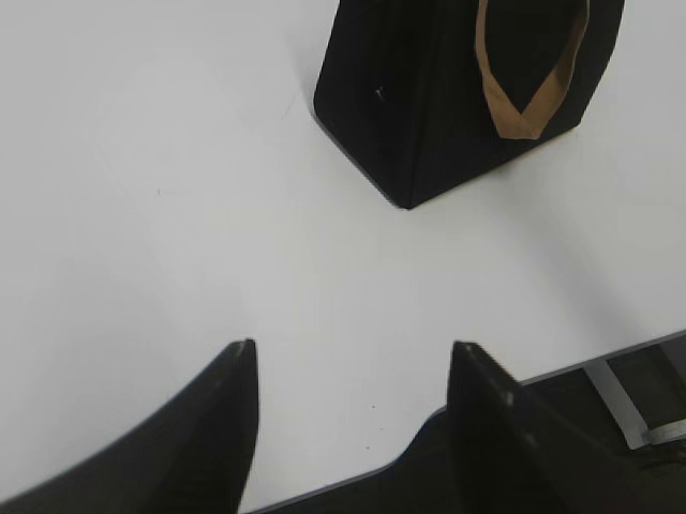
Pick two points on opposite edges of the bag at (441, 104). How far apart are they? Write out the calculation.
Physical size ~ 26.7 cm
Edge pixels: (313, 104), (587, 104)
Apparent size = 587 - 313 = 274 px
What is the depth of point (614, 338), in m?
0.406
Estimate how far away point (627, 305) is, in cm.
42.6
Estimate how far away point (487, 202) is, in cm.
47.8
